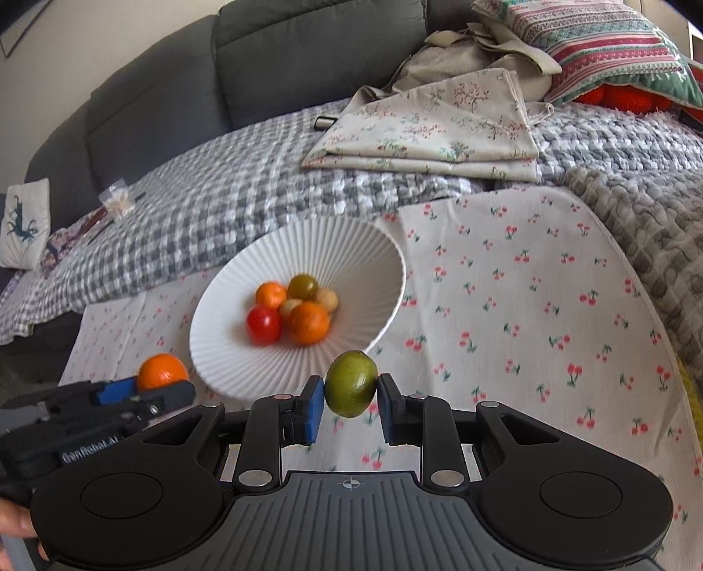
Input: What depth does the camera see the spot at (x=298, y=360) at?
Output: Estimated at 268 mm.
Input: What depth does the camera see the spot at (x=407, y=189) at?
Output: Estimated at 361 mm.
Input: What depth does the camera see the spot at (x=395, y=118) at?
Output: Estimated at 455 mm.
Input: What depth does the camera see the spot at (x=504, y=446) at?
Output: Estimated at 64 mm.
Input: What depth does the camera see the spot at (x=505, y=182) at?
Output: Estimated at 335 mm.
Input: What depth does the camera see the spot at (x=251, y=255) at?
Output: Estimated at 360 mm.
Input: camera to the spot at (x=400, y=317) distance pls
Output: Looks like 288 mm.
